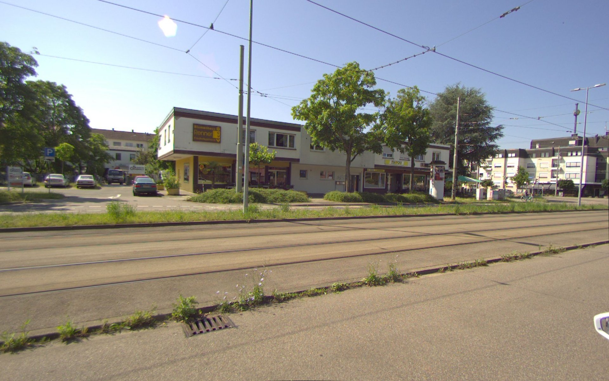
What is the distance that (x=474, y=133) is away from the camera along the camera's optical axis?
4992 cm

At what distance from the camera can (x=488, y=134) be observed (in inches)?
2068

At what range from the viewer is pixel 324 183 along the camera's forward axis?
36.1 m

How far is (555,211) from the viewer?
21.5 m

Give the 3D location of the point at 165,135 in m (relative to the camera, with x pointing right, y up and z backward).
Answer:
(-13.33, 5.22, -29.46)

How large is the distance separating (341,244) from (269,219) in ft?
14.4

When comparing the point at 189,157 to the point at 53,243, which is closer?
the point at 53,243

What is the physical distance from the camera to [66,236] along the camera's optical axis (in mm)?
7624

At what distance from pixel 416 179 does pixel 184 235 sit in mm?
49644

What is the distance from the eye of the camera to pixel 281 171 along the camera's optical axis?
1365 inches

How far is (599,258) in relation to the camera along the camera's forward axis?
7.46 m

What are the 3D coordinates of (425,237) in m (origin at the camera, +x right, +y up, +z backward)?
(3.54, -1.28, -9.29)

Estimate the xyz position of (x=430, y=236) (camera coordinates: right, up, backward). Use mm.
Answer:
(3798, -1276, -9568)

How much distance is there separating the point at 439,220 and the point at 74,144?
49004 millimetres

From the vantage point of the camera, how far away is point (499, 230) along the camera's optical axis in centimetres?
1149

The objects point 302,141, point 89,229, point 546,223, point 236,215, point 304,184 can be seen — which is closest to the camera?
point 89,229

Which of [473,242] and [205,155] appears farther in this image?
[205,155]

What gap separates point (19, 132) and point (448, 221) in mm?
29070

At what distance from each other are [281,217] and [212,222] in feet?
8.55

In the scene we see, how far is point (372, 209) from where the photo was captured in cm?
1490

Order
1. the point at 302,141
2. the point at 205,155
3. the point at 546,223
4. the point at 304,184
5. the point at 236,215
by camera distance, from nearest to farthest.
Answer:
the point at 236,215
the point at 546,223
the point at 205,155
the point at 302,141
the point at 304,184

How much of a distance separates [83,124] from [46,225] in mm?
45014

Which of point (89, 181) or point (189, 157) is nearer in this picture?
point (189, 157)
